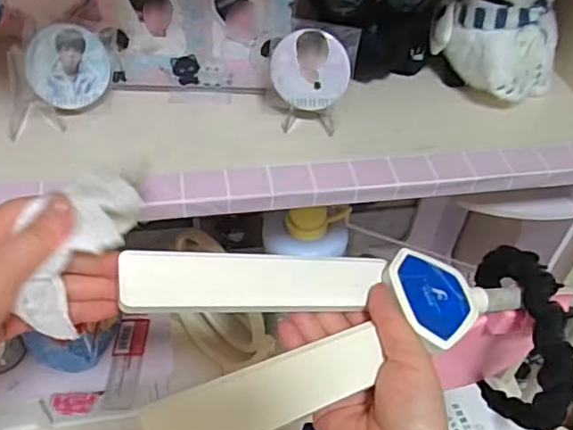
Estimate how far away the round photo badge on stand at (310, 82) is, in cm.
42.7
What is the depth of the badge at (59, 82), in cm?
41.1
